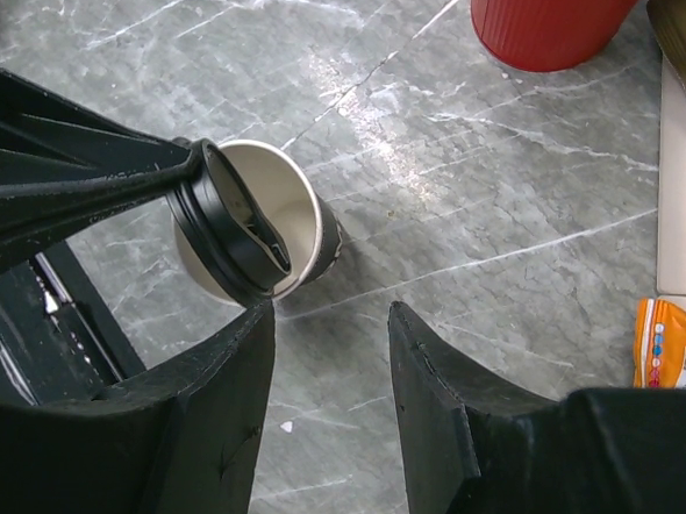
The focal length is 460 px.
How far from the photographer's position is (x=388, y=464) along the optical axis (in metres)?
0.330

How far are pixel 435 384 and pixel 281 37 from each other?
0.355m

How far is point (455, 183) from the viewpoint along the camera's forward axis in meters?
0.331

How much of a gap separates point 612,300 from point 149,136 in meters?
0.296

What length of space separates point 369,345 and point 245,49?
258mm

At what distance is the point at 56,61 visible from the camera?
41.4 centimetres

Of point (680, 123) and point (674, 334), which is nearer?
point (674, 334)

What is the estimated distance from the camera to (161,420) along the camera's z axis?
0.062m

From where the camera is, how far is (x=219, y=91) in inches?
14.81

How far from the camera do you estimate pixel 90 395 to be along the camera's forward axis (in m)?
0.385

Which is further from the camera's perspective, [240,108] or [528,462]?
[240,108]

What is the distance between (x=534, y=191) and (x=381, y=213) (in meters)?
0.109

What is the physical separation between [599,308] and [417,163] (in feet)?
0.527

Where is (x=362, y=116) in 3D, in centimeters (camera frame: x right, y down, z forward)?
(1.5, -10.7, 34.9)

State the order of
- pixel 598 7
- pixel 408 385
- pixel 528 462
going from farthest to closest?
pixel 598 7 → pixel 408 385 → pixel 528 462

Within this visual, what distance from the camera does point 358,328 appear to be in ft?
1.117

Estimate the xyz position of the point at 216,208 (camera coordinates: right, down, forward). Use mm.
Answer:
(-52, -20, 187)

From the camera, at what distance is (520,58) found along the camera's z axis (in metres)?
0.312

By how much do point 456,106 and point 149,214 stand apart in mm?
262

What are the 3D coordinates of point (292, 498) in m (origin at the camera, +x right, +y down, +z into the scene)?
(-0.038, 0.182, 0.344)

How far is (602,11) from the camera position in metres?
0.253

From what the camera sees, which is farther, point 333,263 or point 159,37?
point 159,37

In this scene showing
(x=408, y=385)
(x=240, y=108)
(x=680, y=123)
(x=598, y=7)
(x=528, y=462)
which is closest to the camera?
(x=528, y=462)
